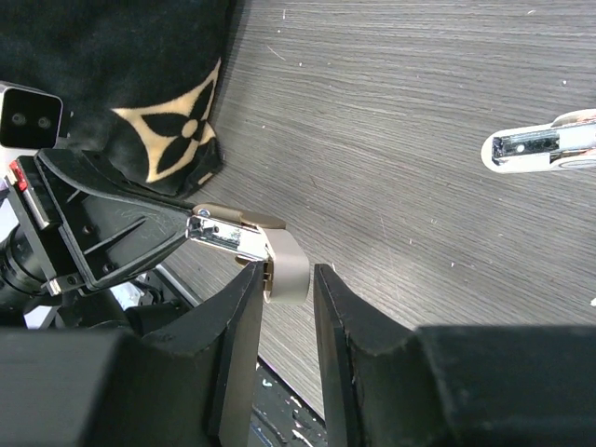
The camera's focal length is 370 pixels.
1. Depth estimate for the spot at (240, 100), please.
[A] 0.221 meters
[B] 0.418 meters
[B] 0.418 meters
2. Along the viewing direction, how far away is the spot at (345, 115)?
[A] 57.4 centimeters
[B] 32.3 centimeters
[B] 32.3 centimeters
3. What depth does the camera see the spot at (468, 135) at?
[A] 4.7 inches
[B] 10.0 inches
[B] 10.0 inches
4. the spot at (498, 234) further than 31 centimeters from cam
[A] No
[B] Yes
[A] No
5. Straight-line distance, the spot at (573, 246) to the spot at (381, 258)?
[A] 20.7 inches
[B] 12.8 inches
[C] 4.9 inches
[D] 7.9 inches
[C] 4.9 inches
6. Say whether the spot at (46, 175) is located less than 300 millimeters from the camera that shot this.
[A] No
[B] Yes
[B] Yes
